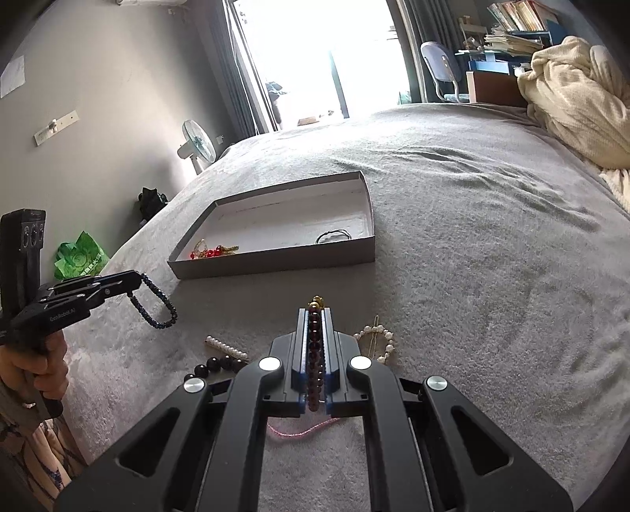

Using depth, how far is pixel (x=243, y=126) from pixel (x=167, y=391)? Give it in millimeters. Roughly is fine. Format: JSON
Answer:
{"value_mm": 2676}
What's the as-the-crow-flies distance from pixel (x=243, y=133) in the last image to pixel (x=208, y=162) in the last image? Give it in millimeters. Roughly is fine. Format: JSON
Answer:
{"value_mm": 878}
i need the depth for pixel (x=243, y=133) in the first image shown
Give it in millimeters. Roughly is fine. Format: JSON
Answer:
{"value_mm": 2338}
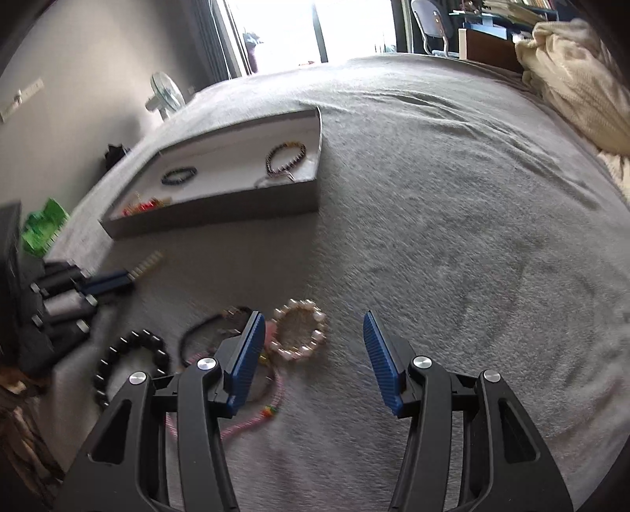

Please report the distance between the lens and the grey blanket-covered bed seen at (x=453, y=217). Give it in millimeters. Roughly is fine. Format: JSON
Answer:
{"value_mm": 179}
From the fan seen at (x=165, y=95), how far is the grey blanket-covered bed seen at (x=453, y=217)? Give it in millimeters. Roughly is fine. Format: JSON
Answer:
{"value_mm": 1932}
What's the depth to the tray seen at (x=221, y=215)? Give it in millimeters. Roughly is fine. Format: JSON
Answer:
{"value_mm": 217}
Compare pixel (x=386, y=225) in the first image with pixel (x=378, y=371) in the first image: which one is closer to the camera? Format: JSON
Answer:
{"value": "pixel (x=378, y=371) in the first image"}
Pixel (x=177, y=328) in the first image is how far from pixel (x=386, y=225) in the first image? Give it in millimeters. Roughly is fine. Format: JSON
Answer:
{"value_mm": 303}
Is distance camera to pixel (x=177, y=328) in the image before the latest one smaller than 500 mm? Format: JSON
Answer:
{"value": true}
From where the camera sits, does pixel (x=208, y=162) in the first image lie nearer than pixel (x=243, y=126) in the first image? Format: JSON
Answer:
{"value": true}
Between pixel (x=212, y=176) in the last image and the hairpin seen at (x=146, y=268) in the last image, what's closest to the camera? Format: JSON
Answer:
{"value": "hairpin seen at (x=146, y=268) in the last image"}
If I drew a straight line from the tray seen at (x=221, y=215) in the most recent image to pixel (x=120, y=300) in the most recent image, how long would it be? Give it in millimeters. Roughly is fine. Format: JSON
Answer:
{"value_mm": 139}
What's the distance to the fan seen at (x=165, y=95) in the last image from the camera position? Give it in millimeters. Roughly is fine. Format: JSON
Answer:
{"value_mm": 1210}
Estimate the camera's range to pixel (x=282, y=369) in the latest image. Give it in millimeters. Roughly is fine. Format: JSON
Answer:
{"value_mm": 133}
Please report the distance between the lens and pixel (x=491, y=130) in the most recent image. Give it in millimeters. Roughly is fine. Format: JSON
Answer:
{"value_mm": 276}
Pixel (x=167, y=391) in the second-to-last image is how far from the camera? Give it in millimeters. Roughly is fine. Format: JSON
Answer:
{"value_mm": 185}
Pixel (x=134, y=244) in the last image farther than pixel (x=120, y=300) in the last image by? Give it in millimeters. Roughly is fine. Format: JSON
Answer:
{"value_mm": 51}
